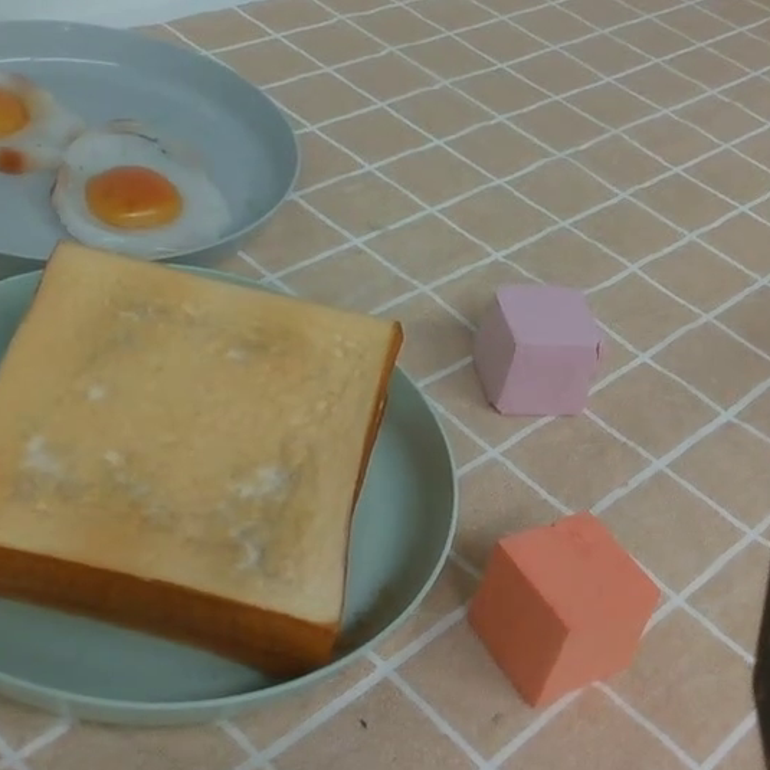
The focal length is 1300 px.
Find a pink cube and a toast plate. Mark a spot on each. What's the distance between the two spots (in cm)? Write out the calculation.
Pink cube: pixel (541, 336), depth ≈ 45.9 cm
Toast plate: pixel (68, 662), depth ≈ 34.9 cm
Difference across the image ≈ 16.5 cm
Depth difference = 45.9 − 34.9 = 11.0 cm
Straight-line distance = √(difference across the image² + depth difference²) = √(16.5² + 11.0²) = 19.8 cm
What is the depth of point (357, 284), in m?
0.52
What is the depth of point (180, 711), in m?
0.33
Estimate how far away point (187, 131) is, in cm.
58.3
